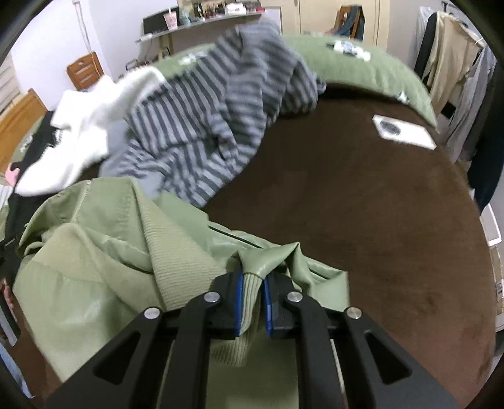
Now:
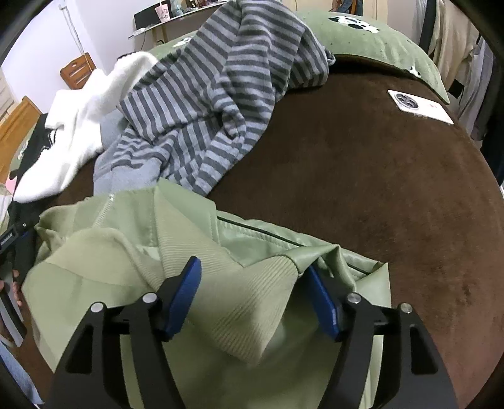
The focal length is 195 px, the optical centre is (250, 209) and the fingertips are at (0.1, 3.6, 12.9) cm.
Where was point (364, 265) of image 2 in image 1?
[327, 272]
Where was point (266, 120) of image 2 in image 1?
[256, 145]
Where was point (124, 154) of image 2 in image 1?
[130, 164]
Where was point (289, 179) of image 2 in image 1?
[272, 199]
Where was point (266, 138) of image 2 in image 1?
[255, 162]
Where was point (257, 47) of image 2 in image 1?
[253, 78]
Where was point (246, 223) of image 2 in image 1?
[232, 233]
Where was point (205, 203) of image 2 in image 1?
[200, 215]
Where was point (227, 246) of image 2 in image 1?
[215, 251]
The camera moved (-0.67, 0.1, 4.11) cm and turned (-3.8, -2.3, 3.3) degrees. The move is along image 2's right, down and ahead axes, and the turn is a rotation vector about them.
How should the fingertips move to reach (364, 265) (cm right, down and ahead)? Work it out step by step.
Match in image 1: (327, 272)
Lens distortion: too large to triangulate
Depth by eye ≈ 15.0 cm
Right of the camera ≈ 10.4 cm
Down from the camera ≈ 5.1 cm
From the fingertips = (right, down, depth) − fingertips = (10.4, 5.1, 15.0) − (0.1, 3.6, 12.9) = (10.3, 1.5, 2.1) cm
Between the fingers? no
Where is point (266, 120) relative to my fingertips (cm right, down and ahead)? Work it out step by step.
Match in image 1: (256, 145)
Lens distortion: too large to triangulate
Depth by eye ≈ 24.0 cm
Right of the camera ≈ 2.1 cm
Down from the camera ≈ -11.9 cm
From the fingertips = (right, down, depth) − fingertips = (2.1, -11.9, 24.0) − (0.1, 3.6, 12.9) = (2.0, -15.5, 11.1) cm
Between the fingers? no
